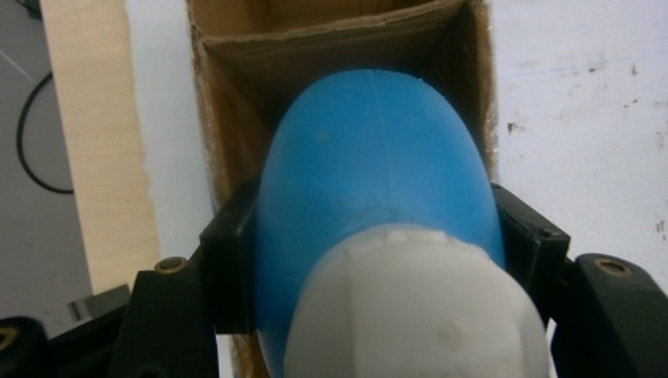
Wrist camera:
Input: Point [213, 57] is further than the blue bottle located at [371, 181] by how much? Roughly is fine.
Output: about 5 cm
